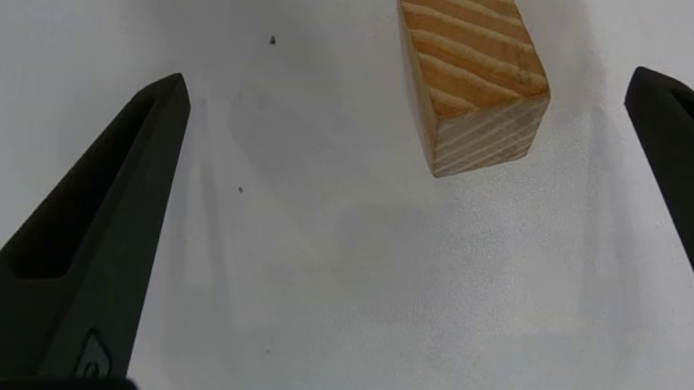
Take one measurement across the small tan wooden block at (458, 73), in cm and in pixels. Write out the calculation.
Real span ≈ 2.6 cm
Edges: (416, 82), (538, 57)
Span in the image = √((538 − 416)² + (82 − 57)²) = 125 px
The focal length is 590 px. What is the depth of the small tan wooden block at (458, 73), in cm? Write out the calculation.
Depth = focal length × real span / span in the image = 590 × 2.6 / 125 = 12.3 cm
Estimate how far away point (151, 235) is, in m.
0.101
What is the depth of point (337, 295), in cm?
15.7
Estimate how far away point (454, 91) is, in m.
0.120
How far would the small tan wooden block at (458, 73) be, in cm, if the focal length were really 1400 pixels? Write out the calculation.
Depth = focal length × real span / span in the image = 1400 × 2.6 / 125 = 29.1 cm
